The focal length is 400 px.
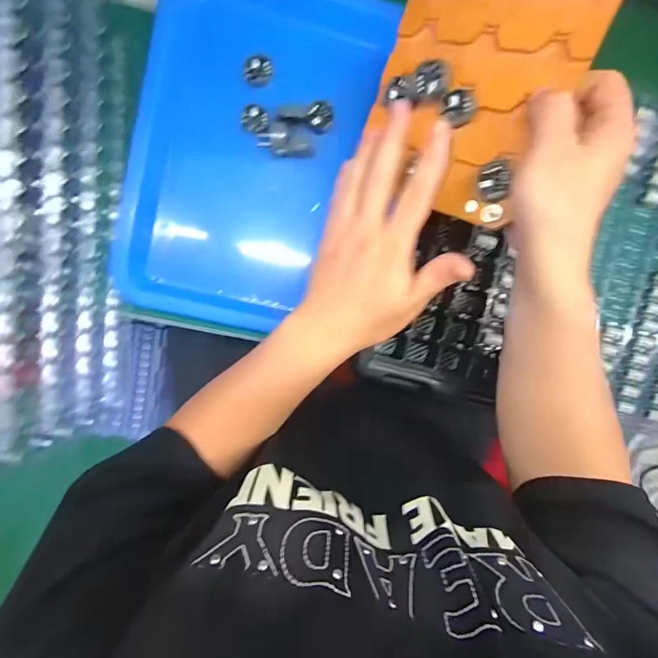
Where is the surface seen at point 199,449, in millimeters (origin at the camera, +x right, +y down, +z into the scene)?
(-111, 104, 336)

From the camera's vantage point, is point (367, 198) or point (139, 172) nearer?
point (367, 198)

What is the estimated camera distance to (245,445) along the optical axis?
1.155 feet

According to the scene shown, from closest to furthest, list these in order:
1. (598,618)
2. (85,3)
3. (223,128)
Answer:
1. (598,618)
2. (85,3)
3. (223,128)

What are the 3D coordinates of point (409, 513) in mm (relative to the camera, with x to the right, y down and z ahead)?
(62, 143, 305)

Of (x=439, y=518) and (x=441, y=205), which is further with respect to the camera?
(x=441, y=205)

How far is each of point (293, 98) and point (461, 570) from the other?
435 mm

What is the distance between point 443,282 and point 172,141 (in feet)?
0.945

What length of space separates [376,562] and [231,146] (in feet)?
1.288

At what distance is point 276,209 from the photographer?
433 mm

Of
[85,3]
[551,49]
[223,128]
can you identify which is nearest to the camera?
[551,49]

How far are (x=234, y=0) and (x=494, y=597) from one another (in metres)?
0.518

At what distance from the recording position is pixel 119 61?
36.7 centimetres

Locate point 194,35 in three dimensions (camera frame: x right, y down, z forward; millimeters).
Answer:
(-123, -267, 362)

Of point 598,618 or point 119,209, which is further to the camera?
point 119,209

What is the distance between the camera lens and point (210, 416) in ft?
1.111

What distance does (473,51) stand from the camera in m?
0.311

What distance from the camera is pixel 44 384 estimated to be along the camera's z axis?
29.5cm

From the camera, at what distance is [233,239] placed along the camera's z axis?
42.9cm

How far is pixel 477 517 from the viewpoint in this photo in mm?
327

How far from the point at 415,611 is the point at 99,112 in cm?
44.9

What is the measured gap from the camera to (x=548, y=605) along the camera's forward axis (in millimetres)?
247

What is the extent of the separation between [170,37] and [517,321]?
391 mm
